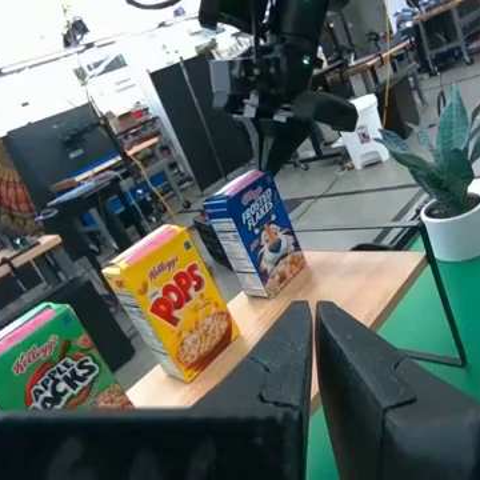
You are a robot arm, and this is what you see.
Report the longest visible dimension of the yellow cereal box at (158,275).
A. 5 inches
B. 9 inches
A

Quick check: the blue cereal box at (250,220) wider than 5 inches?
A. Yes
B. No
B

Would a 2 inches slot accommodate the yellow cereal box at (158,275) widthwise?
A. Yes
B. No
B

Can you estimate how long the blue cereal box at (250,220) is?
A. 5 inches
B. 11 inches
C. 2 inches
A

Who's closer to the camera, the yellow cereal box at (158,275) or the blue cereal box at (250,220)?
A. the yellow cereal box
B. the blue cereal box
A

